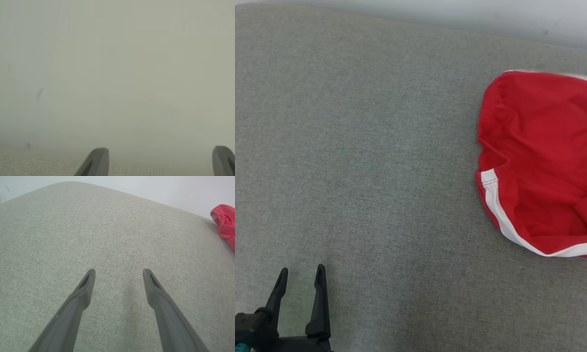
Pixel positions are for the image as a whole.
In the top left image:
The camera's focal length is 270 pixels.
Q: Need the camera-distance difference: the spot at <45, 78> minus the pale wall at <170, 39>.
(A) 8.0 cm (B) 3.2 cm (C) 5.0 cm (D) 2.0 cm
A: C
Q: Need the camera-distance difference: the spot at <180, 129> minus the spot at <184, 3>.
(A) 3.1 cm (B) 5.8 cm
A: B
Q: Along the viewing direction, how far away is the spot at <162, 155>?
(A) 20.1 cm (B) 39.1 cm
A: B
